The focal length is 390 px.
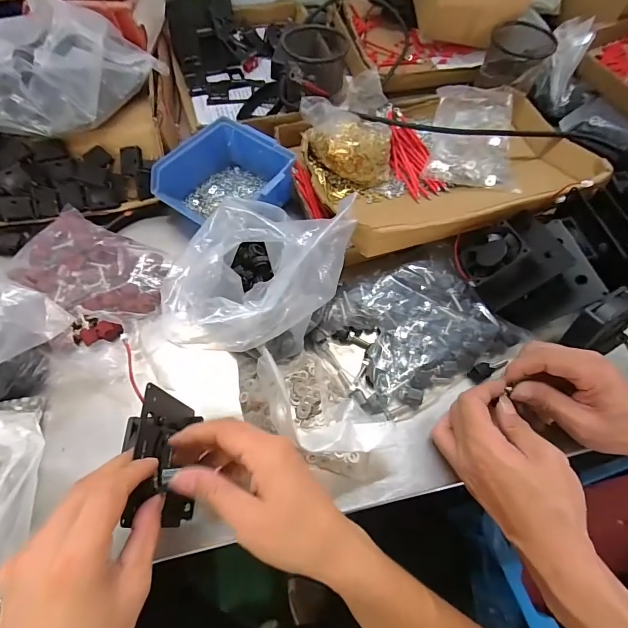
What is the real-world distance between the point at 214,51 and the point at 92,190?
0.341 m

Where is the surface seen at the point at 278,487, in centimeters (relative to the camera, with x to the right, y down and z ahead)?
(-2.3, 11.4, 25.3)

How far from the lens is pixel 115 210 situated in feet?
1.557

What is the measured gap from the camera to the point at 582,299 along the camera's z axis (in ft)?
1.263

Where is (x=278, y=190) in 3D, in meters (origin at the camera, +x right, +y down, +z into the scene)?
(-0.043, -0.151, 0.471)

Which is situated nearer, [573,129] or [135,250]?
[135,250]

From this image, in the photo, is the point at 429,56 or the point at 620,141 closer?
the point at 620,141

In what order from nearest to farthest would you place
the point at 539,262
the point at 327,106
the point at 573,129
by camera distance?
the point at 539,262
the point at 327,106
the point at 573,129

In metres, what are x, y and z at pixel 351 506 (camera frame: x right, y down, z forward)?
(0.032, 0.167, 0.336)

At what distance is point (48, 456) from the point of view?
0.359 m

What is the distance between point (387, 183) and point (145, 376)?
0.371 m

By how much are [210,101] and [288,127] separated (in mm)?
166

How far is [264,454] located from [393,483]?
15.0cm

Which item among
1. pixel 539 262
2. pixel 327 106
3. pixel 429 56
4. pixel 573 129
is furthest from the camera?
pixel 429 56

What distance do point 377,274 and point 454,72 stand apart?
1.291ft

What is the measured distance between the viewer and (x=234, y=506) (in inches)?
9.77

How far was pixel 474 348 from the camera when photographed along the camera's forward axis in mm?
394

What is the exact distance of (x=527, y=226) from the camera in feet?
1.389

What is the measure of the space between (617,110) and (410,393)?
547 mm

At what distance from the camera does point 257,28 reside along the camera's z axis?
66.0 centimetres

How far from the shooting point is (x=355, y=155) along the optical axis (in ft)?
1.559

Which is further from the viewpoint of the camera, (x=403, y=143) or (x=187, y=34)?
(x=187, y=34)

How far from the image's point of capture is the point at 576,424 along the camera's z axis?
33.2 centimetres
